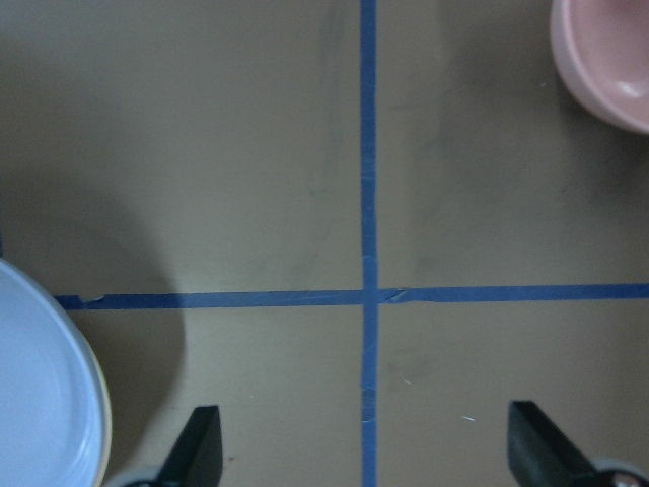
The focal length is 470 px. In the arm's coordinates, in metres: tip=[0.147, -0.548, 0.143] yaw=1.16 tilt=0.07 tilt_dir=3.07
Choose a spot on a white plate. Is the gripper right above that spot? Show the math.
White plate: pixel (55, 408)
Spot straight below the gripper: (351, 326)
Gap right in the image ≈ -0.189 m
Gap up in the image ≈ -0.047 m
Image right, in the arm's axes = (cos(yaw), sin(yaw)) = (cos(1.16), sin(1.16)) = (0.399, 0.917)
Image up, in the arm's axes = (-sin(yaw), cos(yaw)) = (-0.917, 0.399)
Move = gap right × image right + gap up × image up = -0.189 × (0.399, 0.917) + (-0.047) × (-0.917, 0.399) = (-0.032, -0.192) m
Goal = tip + move = (0.147, -0.548) + (-0.032, -0.192) = (0.115, -0.740) m
Distance to move = √((-0.032)² + (-0.192)²) = 0.195 m
Lined up (within 0.02 m)? 0.195 ≥ 0.02, so no
